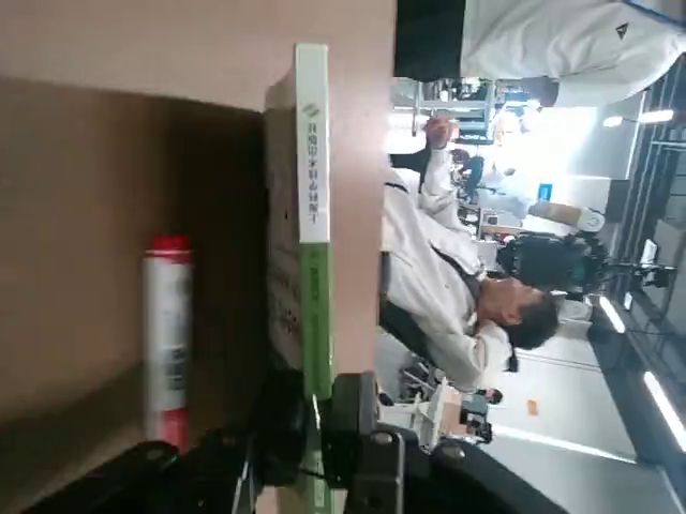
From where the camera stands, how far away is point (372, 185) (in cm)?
49.4

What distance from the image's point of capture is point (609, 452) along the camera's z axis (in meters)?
5.67

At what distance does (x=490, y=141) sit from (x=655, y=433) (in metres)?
4.49

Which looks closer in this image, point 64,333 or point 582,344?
point 64,333

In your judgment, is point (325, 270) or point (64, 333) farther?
point (64, 333)

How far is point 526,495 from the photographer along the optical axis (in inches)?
3.28

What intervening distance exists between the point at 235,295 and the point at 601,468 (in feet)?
22.25

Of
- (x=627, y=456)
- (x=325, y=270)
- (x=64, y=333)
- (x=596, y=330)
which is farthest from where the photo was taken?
(x=596, y=330)

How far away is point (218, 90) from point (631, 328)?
296.97 inches

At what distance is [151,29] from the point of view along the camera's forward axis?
0.17 m

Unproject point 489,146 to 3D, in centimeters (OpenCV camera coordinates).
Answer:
(207.9, -167.9, 601.0)

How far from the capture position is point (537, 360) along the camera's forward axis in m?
7.37

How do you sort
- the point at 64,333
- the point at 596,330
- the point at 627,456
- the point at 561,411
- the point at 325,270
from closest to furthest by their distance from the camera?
the point at 325,270 < the point at 64,333 < the point at 627,456 < the point at 561,411 < the point at 596,330

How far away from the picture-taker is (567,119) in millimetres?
6052

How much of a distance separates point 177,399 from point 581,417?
742.0 centimetres

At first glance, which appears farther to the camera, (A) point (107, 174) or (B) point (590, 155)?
(B) point (590, 155)

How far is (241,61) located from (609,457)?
7.06m

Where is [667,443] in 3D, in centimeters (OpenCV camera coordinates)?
(402.7, 229.4, 516.6)

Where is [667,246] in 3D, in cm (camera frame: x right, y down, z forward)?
(417.8, -19.1, 534.8)

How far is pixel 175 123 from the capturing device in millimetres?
188

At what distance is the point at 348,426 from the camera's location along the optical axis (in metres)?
0.11

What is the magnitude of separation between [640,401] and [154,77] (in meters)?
7.47

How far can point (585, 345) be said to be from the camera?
7.52 m
